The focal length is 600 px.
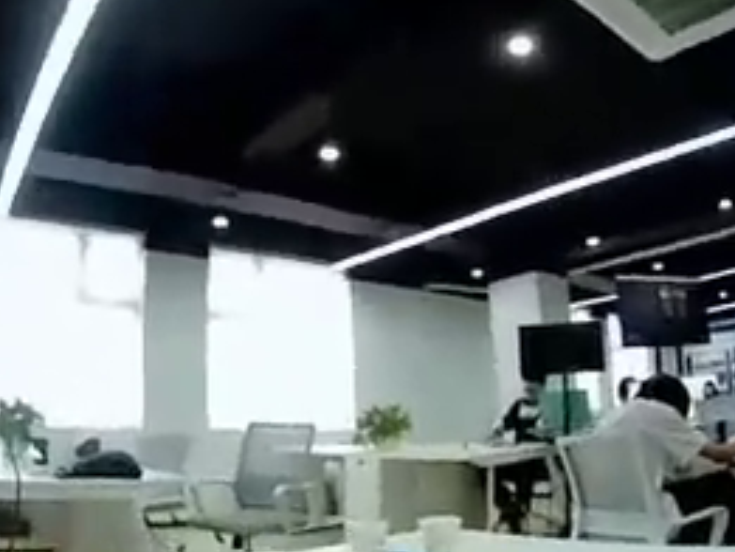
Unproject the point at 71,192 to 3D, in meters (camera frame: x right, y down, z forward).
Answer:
(-2.342, -0.698, 4.319)

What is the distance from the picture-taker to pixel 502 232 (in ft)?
18.46

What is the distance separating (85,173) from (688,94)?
4171mm

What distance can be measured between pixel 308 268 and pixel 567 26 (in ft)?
11.81

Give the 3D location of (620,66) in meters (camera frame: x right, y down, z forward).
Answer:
(1.528, -1.249, 3.169)

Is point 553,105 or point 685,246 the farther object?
point 685,246

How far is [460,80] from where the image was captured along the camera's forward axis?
3.37 meters

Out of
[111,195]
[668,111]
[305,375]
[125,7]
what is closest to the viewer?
[125,7]

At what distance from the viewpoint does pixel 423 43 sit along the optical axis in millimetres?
3060

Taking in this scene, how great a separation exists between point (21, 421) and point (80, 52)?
1983mm

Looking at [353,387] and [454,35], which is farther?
[353,387]

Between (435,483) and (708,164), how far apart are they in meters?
3.36

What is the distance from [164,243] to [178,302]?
573 mm

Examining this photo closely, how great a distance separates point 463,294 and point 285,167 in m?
2.77

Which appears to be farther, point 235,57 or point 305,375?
point 305,375

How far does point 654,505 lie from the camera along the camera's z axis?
186.5 centimetres

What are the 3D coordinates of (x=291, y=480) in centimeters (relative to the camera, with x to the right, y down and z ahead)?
(-37.8, 105.0, 292.2)

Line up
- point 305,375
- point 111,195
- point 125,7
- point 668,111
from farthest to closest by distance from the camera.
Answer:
1. point 305,375
2. point 111,195
3. point 668,111
4. point 125,7

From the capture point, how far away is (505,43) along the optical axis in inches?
119.81

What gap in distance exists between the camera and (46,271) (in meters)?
4.30

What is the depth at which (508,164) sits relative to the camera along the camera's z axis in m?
4.41

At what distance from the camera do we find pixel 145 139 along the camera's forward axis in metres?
3.74

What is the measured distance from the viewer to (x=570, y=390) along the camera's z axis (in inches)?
151.22
